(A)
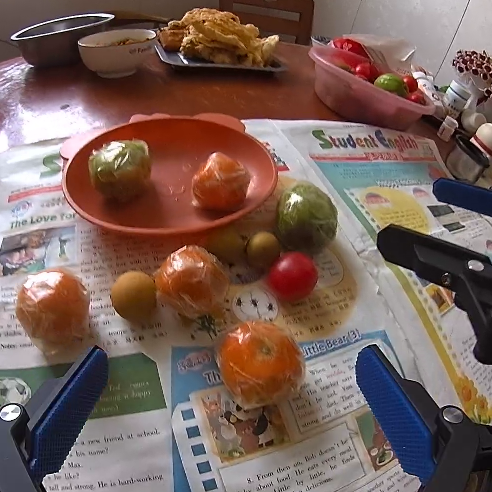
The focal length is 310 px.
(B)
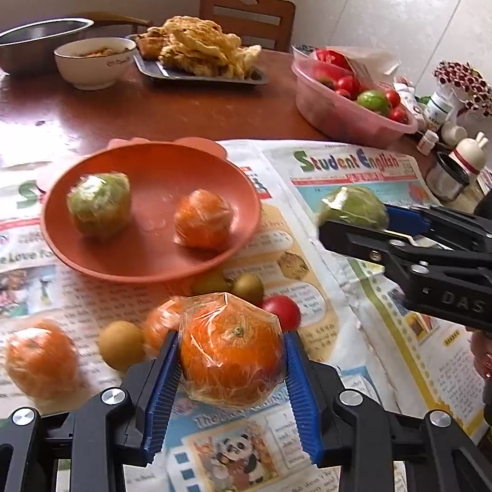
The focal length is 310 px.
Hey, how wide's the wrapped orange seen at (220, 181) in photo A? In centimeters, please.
3.8
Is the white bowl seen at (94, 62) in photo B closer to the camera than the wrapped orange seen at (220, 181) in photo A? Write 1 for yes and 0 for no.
0
